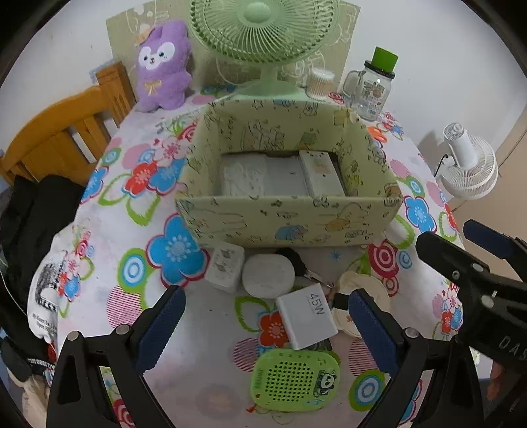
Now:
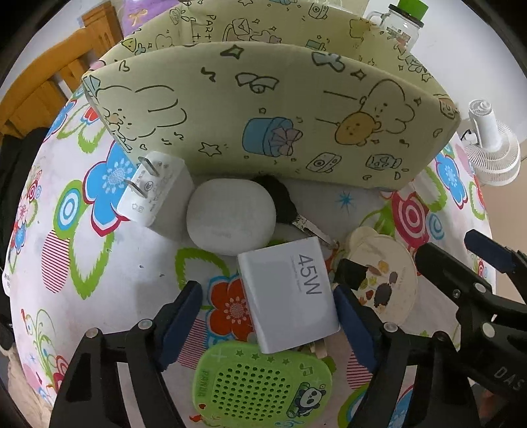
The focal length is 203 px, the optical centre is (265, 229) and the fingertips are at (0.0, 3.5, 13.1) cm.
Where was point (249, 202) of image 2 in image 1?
[280, 267]
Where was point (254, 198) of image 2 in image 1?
[282, 265]
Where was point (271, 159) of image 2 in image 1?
[290, 241]
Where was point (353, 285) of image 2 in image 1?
[343, 308]
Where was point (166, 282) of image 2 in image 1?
[229, 318]
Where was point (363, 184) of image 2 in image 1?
[345, 245]
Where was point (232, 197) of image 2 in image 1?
[269, 265]
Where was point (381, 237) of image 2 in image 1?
[361, 276]
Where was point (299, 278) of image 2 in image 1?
[311, 306]
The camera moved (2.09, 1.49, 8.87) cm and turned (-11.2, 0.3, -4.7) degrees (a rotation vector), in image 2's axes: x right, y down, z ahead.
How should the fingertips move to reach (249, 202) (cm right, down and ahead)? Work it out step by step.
Same point in image 1: (280, 267)
Lens distortion: small
Corrected for the turn = (280, 267) rotated by (11.2, -0.3, 4.7) degrees = (277, 228)
Shift in x = 277 - 249 = 28 px
Pixels from centre = 277 - 265 = 12 px
Depth = (focal length * move right - pixels from centre * move ahead) / shift = (203 * 2.09 - 12 * 8.87) / 28 = (424.27 - 106.44) / 28 = 317.83 / 28 = 11.4 cm
Right of the camera = (x - centre x) * depth / focal length = (249 - 265) * 11.4 / 203 = -0.9 cm
Down from the camera = (y - centre y) * depth / focal length = (202 - 229) * 11.4 / 203 = -1.5 cm
Offset = (right, down, depth) - fingertips = (-0.9, -1.5, 11.4) - (0.0, 3.5, 13.1) = (-0.9, -5.0, -1.7) cm
If I closed now, would that point be between the fingertips? no
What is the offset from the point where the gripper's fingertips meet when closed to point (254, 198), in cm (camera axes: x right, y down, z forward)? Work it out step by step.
Same point in image 1: (282, 265)
Lens distortion: too large to triangulate
Depth by eye ≈ 11.5 cm
Right of the camera = (x - centre x) * depth / focal length = (254 - 265) * 11.5 / 203 = -0.6 cm
Down from the camera = (y - centre y) * depth / focal length = (198 - 229) * 11.5 / 203 = -1.8 cm
Offset = (right, down, depth) - fingertips = (-0.6, -1.8, 11.5) - (0.0, 3.5, 13.1) = (-0.6, -5.3, -1.6) cm
If I closed now, would that point be between the fingertips? no
